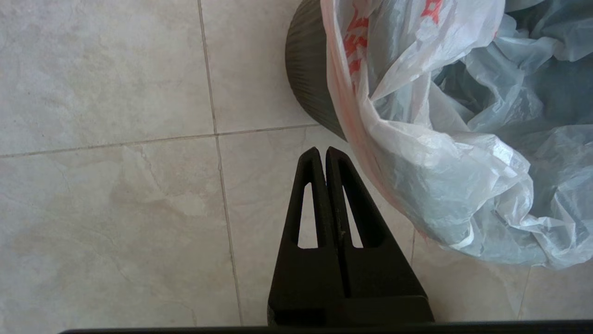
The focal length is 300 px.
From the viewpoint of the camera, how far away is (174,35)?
1.106 ft

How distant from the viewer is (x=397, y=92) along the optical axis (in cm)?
12.7

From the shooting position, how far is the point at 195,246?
1.388 ft

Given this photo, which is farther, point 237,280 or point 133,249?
point 237,280

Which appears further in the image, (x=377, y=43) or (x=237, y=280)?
(x=237, y=280)

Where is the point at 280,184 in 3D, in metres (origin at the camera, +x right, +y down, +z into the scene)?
(-0.021, 0.020, 0.429)

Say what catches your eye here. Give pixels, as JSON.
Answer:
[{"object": "bin", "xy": [306, 70]}]

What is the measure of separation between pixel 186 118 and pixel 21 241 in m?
0.247

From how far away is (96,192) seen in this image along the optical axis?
0.367 m

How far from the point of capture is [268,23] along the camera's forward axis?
35.7 cm

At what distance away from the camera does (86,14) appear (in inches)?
12.29

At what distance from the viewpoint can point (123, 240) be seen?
39.4 centimetres

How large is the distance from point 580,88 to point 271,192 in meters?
0.336

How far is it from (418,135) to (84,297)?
0.475 m

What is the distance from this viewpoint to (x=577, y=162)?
0.646 ft

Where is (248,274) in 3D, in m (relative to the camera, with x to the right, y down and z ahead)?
(-0.072, 0.160, 0.462)

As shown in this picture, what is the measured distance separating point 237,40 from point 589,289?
0.986 m

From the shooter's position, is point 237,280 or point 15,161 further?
point 237,280
